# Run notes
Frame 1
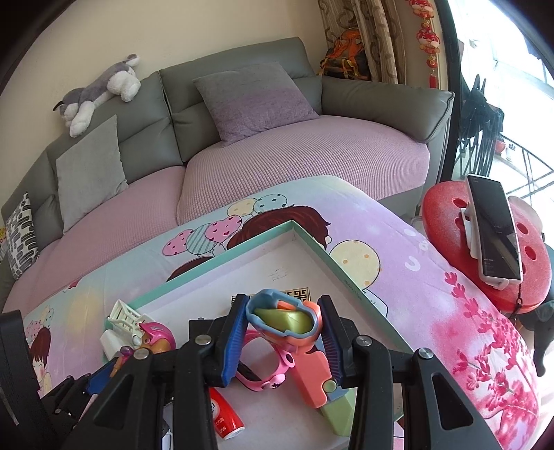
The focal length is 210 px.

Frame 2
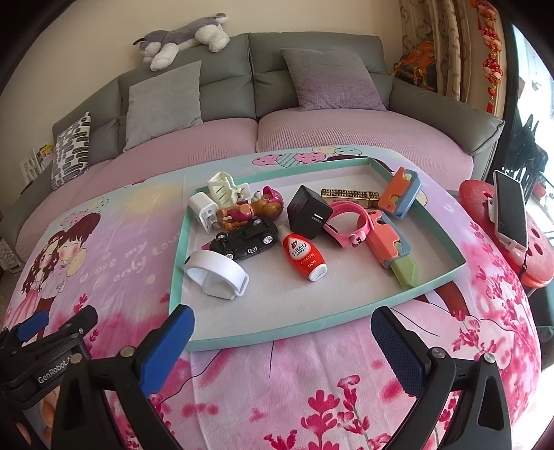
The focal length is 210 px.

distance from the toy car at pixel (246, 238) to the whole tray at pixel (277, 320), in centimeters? 8.9 centimetres
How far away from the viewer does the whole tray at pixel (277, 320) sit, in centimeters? 18.3 centimetres
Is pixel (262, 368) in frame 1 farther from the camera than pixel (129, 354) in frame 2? Yes
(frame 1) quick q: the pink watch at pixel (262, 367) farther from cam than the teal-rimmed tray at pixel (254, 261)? No
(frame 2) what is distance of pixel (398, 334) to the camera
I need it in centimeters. 7.7 centimetres
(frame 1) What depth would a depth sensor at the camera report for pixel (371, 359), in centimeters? 6.3 centimetres
